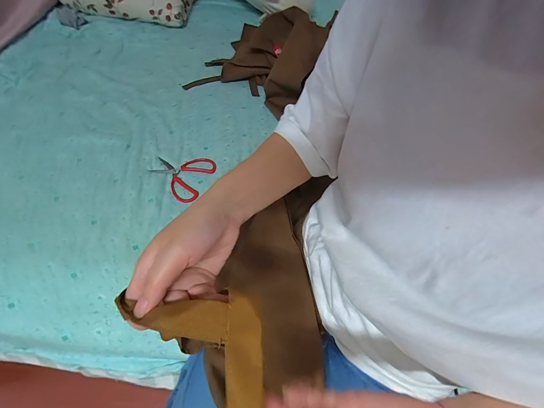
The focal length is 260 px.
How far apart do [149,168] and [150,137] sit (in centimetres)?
11.4

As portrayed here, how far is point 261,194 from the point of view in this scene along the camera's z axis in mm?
303

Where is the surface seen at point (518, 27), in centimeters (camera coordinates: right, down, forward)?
(13.5, -9.7, 14.4)

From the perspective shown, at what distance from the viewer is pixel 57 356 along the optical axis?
0.529 m

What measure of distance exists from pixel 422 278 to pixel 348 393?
127mm

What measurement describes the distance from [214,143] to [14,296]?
53.3 cm

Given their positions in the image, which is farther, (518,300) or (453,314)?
(453,314)

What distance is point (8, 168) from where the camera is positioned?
0.639 metres

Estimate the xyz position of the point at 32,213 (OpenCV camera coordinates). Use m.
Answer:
(-0.525, 0.020, 0.575)

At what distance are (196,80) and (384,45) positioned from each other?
32.51 inches

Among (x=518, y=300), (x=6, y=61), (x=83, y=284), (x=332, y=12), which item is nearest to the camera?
(x=518, y=300)

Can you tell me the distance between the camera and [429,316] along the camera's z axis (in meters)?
0.237

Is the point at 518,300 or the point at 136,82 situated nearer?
the point at 518,300

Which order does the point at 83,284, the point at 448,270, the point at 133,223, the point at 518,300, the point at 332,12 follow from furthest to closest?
the point at 332,12
the point at 133,223
the point at 83,284
the point at 448,270
the point at 518,300

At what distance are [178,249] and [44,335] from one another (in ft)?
1.619

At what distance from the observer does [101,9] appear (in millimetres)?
1086

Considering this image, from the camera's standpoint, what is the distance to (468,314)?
217 mm

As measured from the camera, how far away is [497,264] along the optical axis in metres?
0.187

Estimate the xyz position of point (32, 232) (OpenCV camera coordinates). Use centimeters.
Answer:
(-50.8, 5.9, 55.6)

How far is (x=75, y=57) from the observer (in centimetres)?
90.8

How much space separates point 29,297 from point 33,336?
0.239 ft

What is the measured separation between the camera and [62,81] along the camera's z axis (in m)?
0.848
